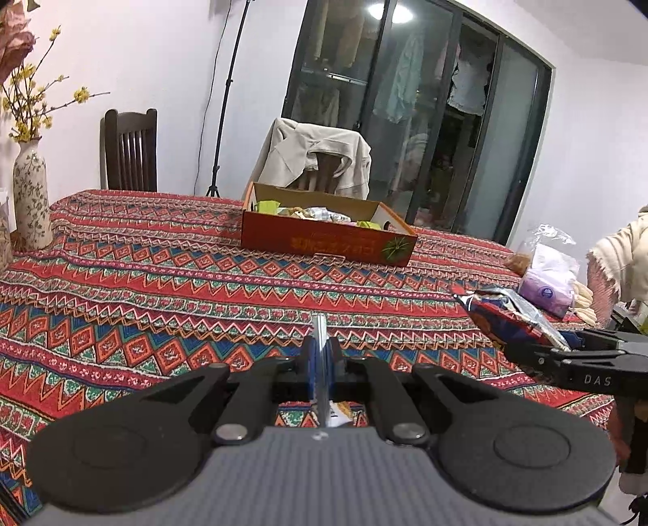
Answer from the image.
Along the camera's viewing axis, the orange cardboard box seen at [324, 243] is 53.6cm out.
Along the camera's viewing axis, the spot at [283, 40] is 154.2cm out.
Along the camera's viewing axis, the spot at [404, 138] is 213.6cm out.
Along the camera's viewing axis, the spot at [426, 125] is 208.5cm out.
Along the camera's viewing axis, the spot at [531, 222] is 240.7cm out.
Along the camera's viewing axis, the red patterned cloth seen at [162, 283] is 37.4cm out.
